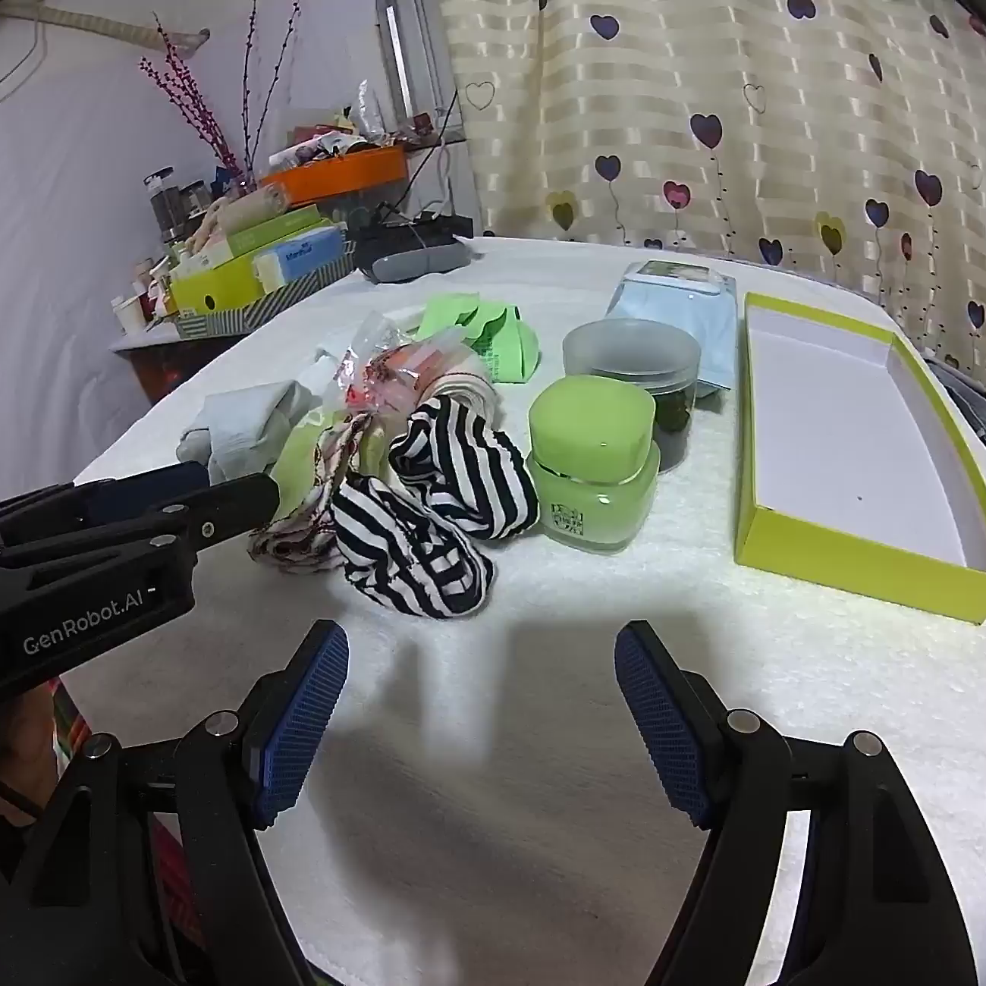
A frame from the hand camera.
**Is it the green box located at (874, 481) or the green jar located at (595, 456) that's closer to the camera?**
The green jar.

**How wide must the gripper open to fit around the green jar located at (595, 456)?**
About 2.1 inches across.

